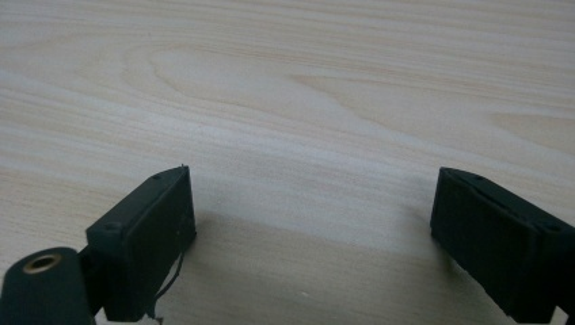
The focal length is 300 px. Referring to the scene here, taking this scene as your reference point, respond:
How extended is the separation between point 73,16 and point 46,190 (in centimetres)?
10.4

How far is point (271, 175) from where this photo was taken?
11.3 cm

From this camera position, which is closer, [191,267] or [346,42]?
[191,267]

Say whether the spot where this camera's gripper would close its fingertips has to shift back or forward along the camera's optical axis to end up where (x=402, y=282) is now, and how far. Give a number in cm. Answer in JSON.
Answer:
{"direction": "back", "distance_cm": 1.8}

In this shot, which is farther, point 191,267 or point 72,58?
point 72,58

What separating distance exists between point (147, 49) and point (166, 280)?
4.41 inches

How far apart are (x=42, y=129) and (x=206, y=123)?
0.227ft

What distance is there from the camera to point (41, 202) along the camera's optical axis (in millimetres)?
108

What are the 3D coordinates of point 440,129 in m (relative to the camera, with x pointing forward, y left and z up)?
(0.123, -0.064, 0.014)

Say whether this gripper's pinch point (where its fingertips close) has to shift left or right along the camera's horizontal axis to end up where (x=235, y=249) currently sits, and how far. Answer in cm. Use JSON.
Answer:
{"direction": "left", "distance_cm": 2.6}

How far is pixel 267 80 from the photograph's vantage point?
136mm

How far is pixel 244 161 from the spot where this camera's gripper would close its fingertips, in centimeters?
2.6

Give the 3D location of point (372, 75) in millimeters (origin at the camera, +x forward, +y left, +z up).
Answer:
(137, -40, 41)

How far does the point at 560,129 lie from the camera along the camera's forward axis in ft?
0.40

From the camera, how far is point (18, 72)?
0.14 meters

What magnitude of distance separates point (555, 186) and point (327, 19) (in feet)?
0.41

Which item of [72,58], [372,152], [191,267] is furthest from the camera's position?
[72,58]

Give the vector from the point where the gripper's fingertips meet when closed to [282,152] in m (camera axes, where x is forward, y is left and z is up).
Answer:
(0.005, 0.011, 0.010)

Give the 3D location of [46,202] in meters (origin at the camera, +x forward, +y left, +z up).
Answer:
(0.108, 0.088, -0.015)

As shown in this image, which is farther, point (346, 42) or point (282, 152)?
point (346, 42)

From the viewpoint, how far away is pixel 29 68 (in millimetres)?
140

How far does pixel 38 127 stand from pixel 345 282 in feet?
0.45

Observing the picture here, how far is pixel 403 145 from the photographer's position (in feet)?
0.39

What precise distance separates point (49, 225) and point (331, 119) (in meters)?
0.11

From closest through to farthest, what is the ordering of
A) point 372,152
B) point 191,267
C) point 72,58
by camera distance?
point 191,267 → point 372,152 → point 72,58

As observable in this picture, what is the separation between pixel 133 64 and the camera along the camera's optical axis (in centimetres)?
14.1

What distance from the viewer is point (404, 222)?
10.4 cm
